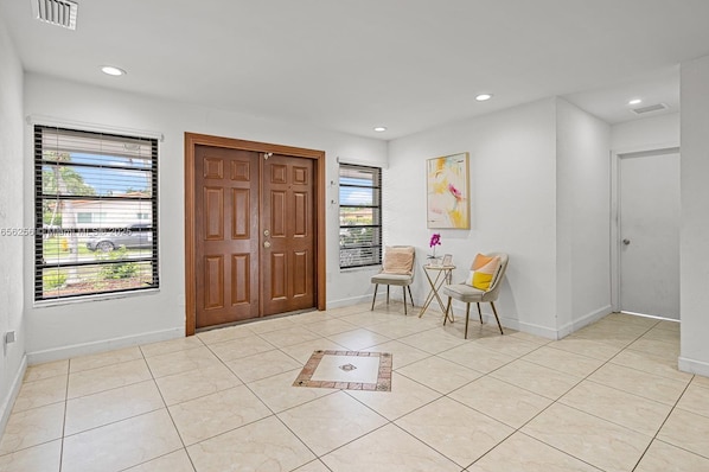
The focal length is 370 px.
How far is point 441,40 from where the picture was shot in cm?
259

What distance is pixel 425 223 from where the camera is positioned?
16.9ft

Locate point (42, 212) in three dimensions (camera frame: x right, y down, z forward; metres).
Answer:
(-2.67, -0.20, 3.21)

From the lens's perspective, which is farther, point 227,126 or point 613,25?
point 227,126

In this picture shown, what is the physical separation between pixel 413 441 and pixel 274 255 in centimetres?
317

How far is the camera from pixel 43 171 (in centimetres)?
322

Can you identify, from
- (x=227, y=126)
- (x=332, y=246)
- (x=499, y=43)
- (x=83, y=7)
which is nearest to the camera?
(x=83, y=7)

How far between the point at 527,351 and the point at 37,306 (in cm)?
435

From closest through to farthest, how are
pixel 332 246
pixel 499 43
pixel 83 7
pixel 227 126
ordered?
pixel 83 7, pixel 499 43, pixel 227 126, pixel 332 246

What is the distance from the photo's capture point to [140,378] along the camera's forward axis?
115 inches

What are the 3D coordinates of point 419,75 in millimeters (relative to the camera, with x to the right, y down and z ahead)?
(563, -1395, 3206)

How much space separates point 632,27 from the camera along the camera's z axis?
2416mm

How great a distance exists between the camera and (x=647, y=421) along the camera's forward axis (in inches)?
88.0

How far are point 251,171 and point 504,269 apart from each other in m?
3.13

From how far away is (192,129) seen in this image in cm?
400

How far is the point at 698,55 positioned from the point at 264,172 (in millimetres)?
4227

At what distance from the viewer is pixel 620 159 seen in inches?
187

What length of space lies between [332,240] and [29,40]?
11.6 ft

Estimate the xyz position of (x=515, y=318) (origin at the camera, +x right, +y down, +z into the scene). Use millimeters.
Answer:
(1796, 919, 4134)

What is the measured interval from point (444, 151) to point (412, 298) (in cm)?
210

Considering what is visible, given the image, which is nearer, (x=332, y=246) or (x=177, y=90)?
(x=177, y=90)

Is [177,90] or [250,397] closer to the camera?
[250,397]

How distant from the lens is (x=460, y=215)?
4.64 m
